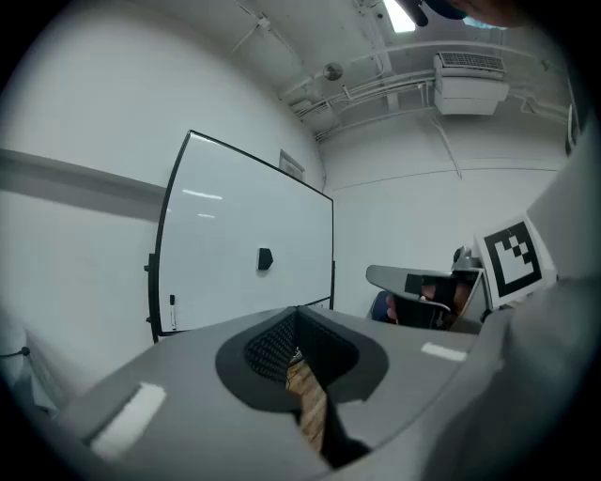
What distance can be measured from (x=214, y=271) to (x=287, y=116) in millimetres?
1932

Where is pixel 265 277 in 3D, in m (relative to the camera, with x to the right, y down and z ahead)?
(-0.180, 0.205, 0.718)

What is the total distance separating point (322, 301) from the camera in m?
1.075

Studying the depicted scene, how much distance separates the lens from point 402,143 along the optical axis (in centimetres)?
152.8

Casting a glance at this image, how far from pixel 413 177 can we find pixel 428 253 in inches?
38.46

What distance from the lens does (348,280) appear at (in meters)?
1.726

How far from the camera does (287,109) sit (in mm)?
1456

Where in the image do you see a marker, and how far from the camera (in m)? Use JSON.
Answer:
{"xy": [173, 303], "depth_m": 0.400}

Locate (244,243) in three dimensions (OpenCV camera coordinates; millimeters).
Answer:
(-263, 25, 651)

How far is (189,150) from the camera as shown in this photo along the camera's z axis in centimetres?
46.5

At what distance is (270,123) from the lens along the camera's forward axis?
3.905 feet

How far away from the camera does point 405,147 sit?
4.949ft

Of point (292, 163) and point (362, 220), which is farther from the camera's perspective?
point (362, 220)

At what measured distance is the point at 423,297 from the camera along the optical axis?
0.111m

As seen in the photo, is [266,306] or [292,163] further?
[292,163]

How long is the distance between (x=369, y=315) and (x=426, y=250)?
1.031 metres

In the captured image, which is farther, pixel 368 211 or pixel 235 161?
pixel 368 211

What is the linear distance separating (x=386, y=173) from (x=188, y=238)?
2.177 metres
